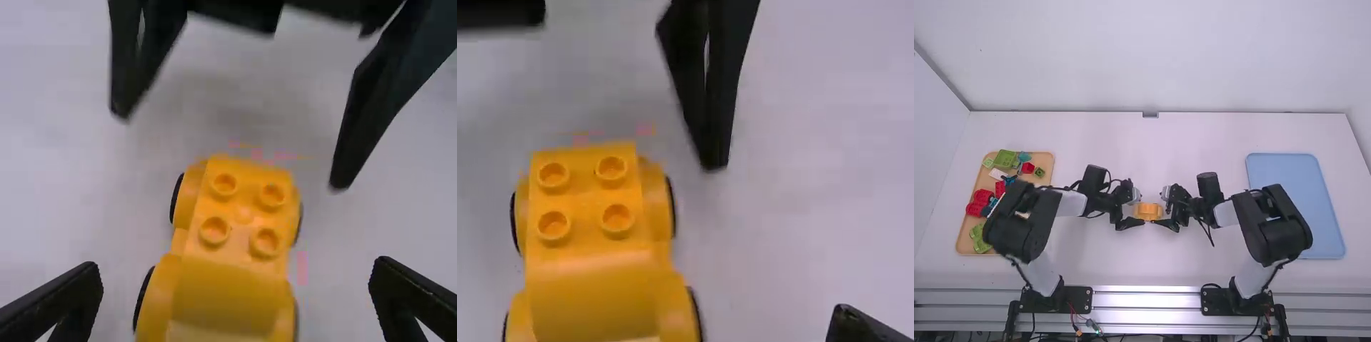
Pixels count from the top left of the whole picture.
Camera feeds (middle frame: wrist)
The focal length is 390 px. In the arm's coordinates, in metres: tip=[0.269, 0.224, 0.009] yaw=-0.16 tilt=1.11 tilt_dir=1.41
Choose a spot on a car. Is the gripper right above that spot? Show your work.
Car: at (592, 292)
Where the gripper would land: (639, 340)
Error right in the picture ~ -0.013 m
Error up in the picture ~ 0.009 m
Picture right, in the arm's axes = (cos(yaw), sin(yaw)) = (cos(-0.16), sin(-0.16)) = (0.987, -0.159)
Picture up, in the arm's axes = (-sin(yaw), cos(yaw)) = (0.159, 0.987)
Move = error right * picture right + error up * picture up = -0.013 * (0.987, -0.159) + 0.009 * (0.159, 0.987) = (-0.011, 0.011) m
Goal = tip + move = (0.269, 0.224) + (-0.011, 0.011) = (0.258, 0.235) m
Length of the move = sqrt((-0.011)**2 + 0.011**2) = 0.016 m
Lined up (within 0.02 m)? 0.016 < 0.02, so yes
